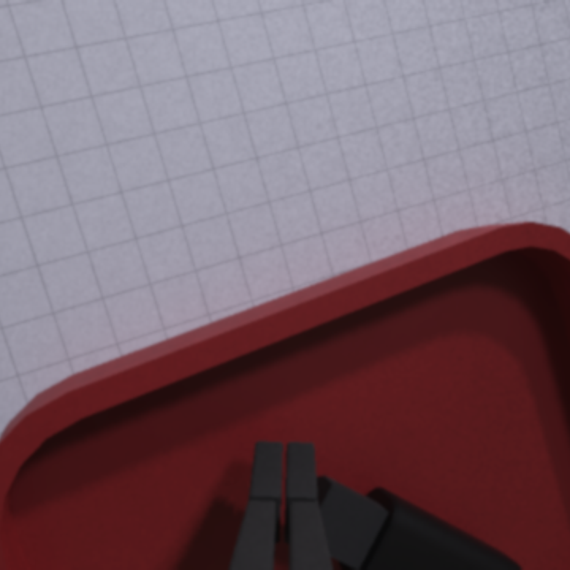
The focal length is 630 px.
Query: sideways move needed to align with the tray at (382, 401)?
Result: 2.2 centimeters right
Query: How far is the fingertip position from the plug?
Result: 2.7 centimeters
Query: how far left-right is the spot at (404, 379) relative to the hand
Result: 2.7 centimeters right
